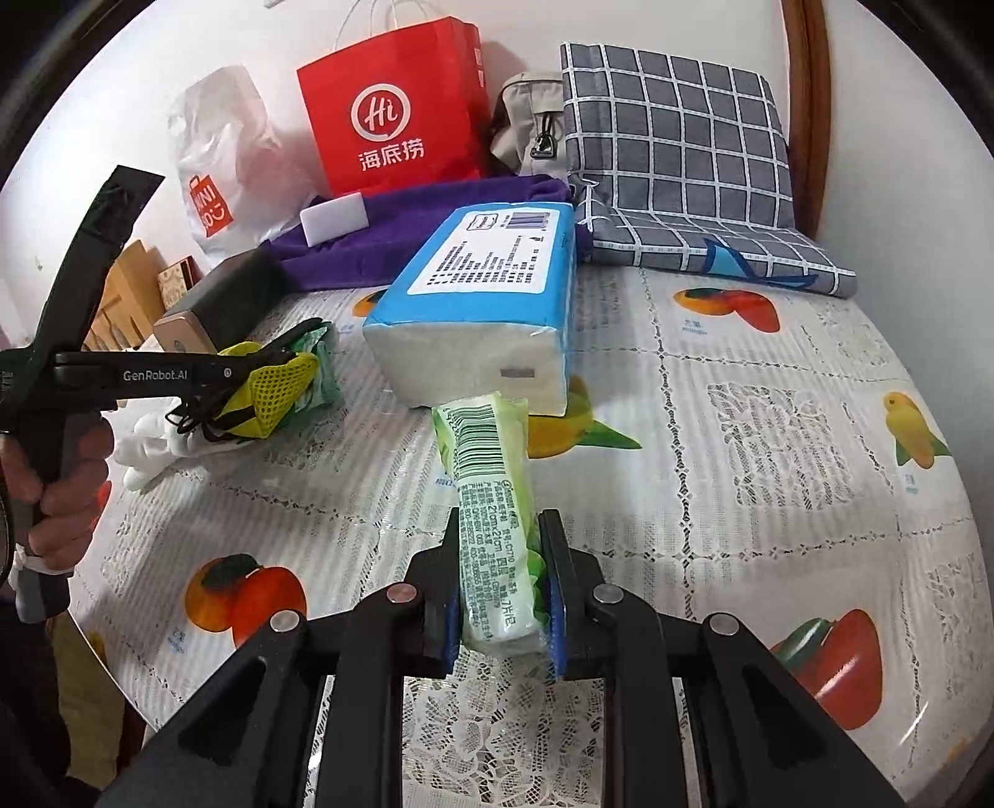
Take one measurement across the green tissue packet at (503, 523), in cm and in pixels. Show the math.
True size ≈ 1.9 cm
Opposite edges: (460, 529), (535, 520)
Size in the image = √((535 - 460)² + (529 - 520)²) = 76 px
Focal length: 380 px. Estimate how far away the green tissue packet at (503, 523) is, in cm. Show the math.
Distance from the camera = focal length · true size / size in the image = 380 · 1.9 / 76 = 9.5 cm
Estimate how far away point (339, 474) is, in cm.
17.3
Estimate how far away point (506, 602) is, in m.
0.08
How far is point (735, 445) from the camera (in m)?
0.16
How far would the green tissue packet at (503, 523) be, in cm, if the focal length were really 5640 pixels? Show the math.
Distance from the camera = focal length · true size / size in the image = 5640 · 1.9 / 76 = 141.0 cm
